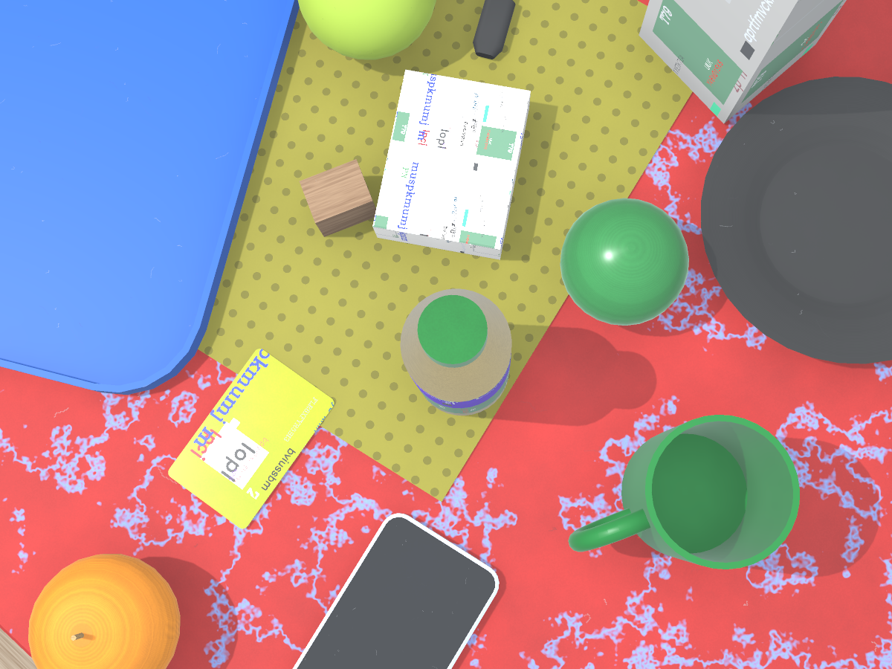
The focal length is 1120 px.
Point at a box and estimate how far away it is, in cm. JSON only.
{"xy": [452, 164], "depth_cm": 60.7}
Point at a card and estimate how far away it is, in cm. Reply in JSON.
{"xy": [250, 438], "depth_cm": 61.6}
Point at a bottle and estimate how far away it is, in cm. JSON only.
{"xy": [457, 351], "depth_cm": 47.7}
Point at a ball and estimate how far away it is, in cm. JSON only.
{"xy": [624, 262], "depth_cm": 55.5}
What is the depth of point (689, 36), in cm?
58.7
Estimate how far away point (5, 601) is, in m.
0.611
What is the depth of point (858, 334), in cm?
60.0
